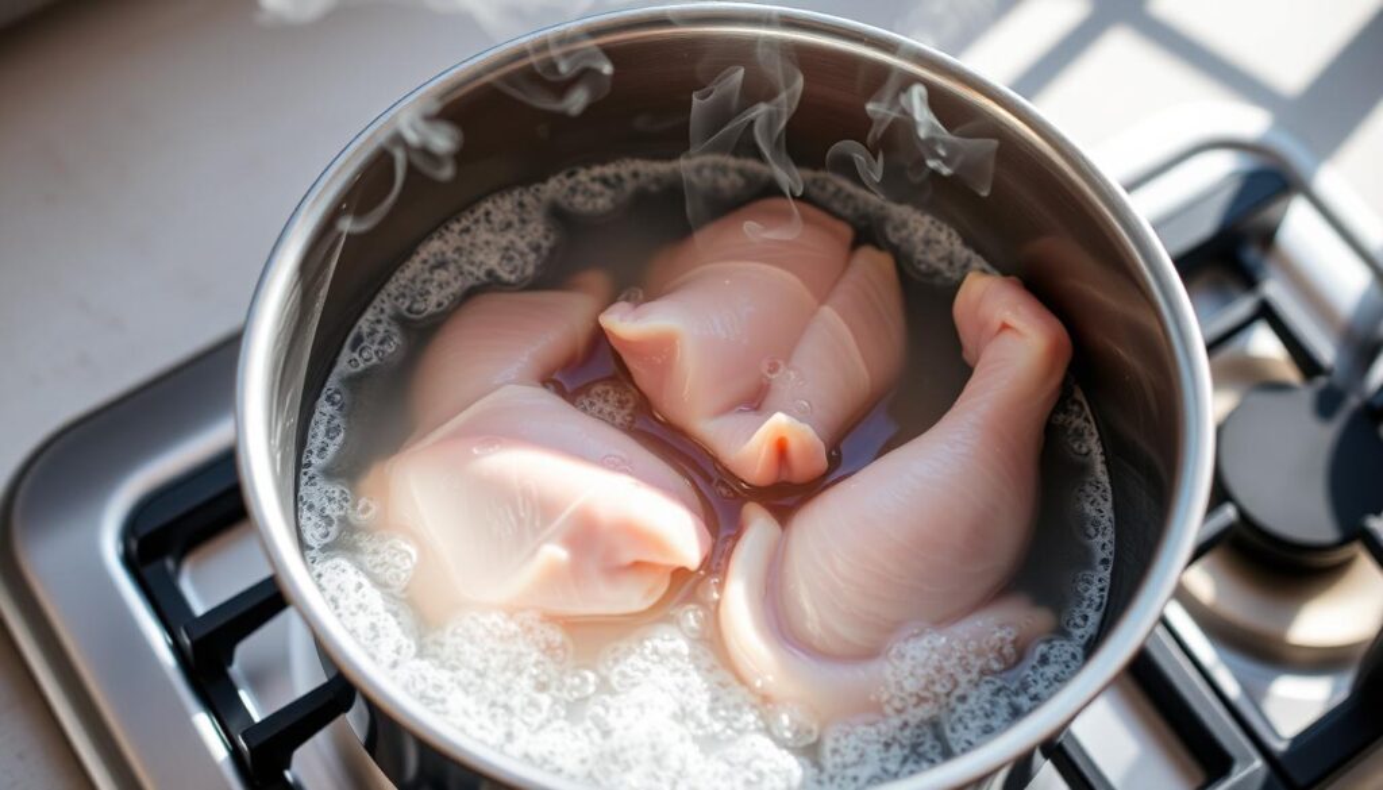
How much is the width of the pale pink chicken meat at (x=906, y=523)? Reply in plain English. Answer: The pale pink chicken meat at (x=906, y=523) has a width of 3.5in.
